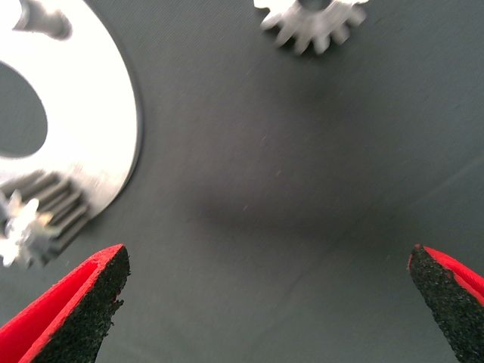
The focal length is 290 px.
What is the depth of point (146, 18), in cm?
12.7
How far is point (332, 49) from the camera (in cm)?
13.0
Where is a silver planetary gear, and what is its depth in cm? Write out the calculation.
Pixel: (44, 212)
Edge pixels: (44, 174), (44, 264)
Apparent size = 264 − 174 = 90 px
Actual size ≈ 4.5 cm
Distance from the camera = focal length × actual size ÷ apparent size = 290 × 4.5 ÷ 90 = 14.5 cm
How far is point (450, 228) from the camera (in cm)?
16.7
